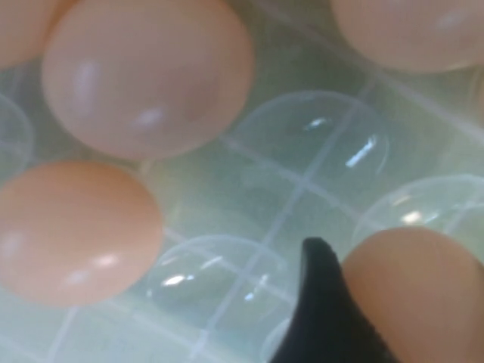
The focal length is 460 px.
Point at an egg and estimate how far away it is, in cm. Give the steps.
Position in the image: (81, 222)
Endpoints: (80, 161), (80, 304)
Size in the image = 304 - 161 = 143 px
True size ~ 3.9 cm
Depth = focal length * true size / size in the image = 460 * 3.9 / 143 = 12.5 cm
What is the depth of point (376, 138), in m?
0.133
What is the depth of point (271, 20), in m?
0.126
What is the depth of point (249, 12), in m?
0.126
